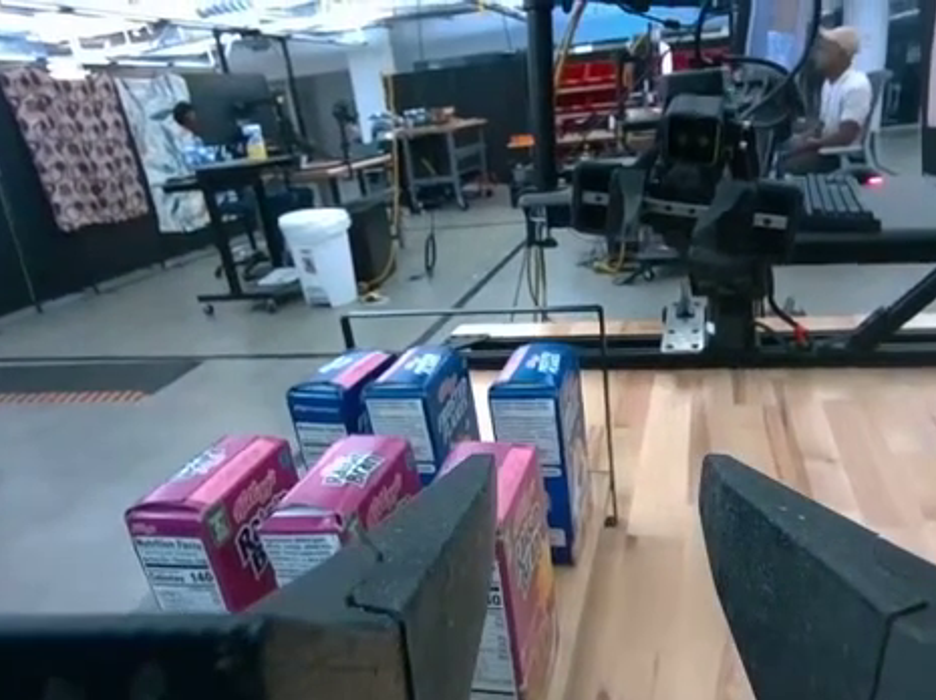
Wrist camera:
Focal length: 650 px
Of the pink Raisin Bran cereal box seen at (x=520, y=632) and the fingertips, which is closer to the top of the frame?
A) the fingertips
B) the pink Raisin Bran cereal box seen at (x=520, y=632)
A) the fingertips

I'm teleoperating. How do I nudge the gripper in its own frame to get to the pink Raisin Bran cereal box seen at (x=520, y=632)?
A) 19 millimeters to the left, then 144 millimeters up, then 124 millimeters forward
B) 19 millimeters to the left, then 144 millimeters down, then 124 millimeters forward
B) 19 millimeters to the left, then 144 millimeters down, then 124 millimeters forward

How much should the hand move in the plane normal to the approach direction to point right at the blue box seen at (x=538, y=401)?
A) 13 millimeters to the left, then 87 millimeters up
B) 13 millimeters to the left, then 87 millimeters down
B) 13 millimeters to the left, then 87 millimeters down

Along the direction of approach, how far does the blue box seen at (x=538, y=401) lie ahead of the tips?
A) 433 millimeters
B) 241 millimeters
B) 241 millimeters

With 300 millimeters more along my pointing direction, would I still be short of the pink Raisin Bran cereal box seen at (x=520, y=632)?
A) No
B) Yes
A) No

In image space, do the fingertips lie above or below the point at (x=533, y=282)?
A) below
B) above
A) below

